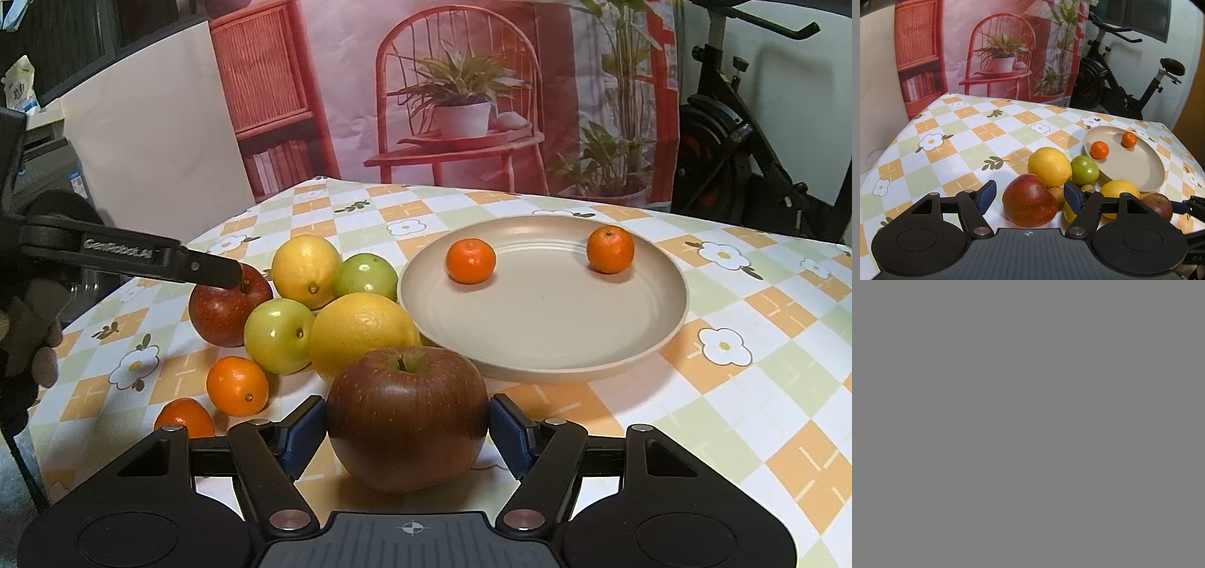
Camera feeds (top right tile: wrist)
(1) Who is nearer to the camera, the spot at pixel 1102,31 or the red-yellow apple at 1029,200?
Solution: The red-yellow apple at 1029,200
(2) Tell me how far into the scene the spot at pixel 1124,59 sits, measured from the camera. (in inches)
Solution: 45.1 in
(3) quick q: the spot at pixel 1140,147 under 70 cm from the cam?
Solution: Yes
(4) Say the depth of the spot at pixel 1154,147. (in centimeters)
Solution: 36.2 cm
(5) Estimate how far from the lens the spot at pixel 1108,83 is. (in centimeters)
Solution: 120.0 cm
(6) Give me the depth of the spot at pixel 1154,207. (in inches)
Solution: 6.1 in
